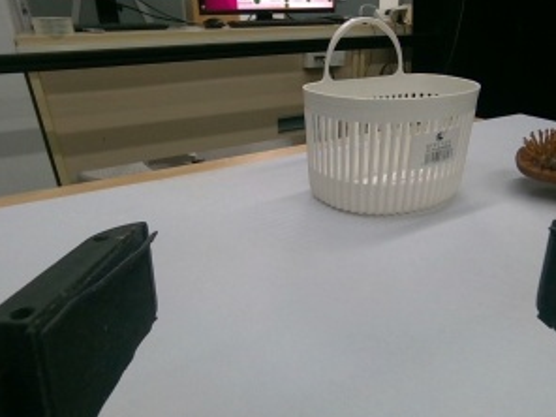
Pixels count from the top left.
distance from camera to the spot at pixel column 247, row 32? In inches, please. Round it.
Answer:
Close to 57in.
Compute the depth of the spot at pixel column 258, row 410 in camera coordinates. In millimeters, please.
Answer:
182mm from the camera.
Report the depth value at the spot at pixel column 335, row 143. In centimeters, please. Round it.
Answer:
33cm or so.
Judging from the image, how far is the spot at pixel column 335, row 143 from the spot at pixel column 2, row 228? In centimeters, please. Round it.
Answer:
Looks like 29cm.
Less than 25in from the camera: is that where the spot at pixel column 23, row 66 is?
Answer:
No.
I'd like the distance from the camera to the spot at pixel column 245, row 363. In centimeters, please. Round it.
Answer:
21cm.
